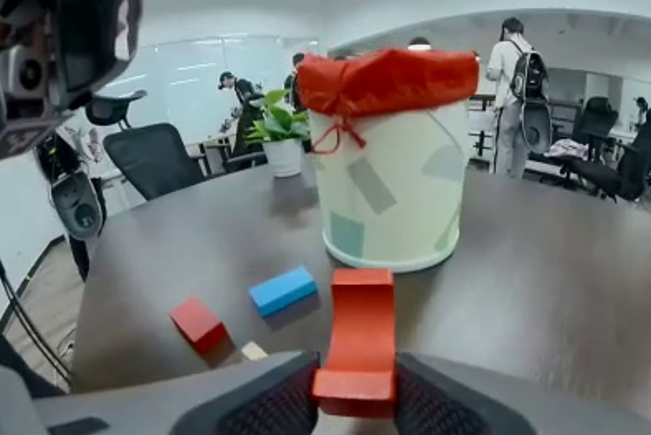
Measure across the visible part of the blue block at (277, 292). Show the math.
Physical span ~ 6.0 cm
Edges: (254, 304), (311, 276)
Apparent span = sqrt((311 - 254)**2 + (304 - 276)**2) = 64 px
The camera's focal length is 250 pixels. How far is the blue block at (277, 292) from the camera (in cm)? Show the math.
Distance from the camera = focal length * physical span / apparent span = 250 * 6.0 / 64 = 23.4 cm
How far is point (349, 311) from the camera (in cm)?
12.1
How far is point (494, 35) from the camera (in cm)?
352.1
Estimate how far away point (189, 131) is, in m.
3.388
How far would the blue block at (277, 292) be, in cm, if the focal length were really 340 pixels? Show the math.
Distance from the camera = focal length * physical span / apparent span = 340 * 6.0 / 64 = 31.9 cm
